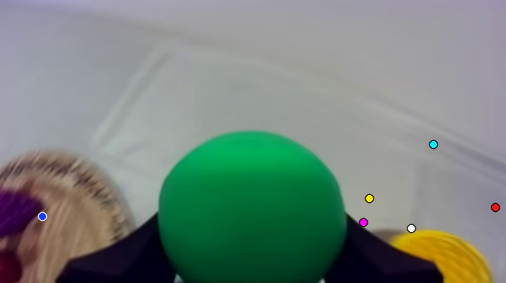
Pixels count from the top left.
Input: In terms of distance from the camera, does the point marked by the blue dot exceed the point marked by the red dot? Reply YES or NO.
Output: NO
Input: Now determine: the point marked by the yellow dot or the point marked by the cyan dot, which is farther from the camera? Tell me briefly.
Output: Probably the point marked by the cyan dot.
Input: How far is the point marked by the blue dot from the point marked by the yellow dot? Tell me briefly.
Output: I'd say 44.8 cm.
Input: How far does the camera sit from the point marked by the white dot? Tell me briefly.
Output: 37.2 cm from the camera.
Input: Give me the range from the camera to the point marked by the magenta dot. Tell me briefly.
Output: About 36.7 cm.
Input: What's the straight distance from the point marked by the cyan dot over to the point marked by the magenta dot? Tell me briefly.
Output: They're about 20.5 cm apart.
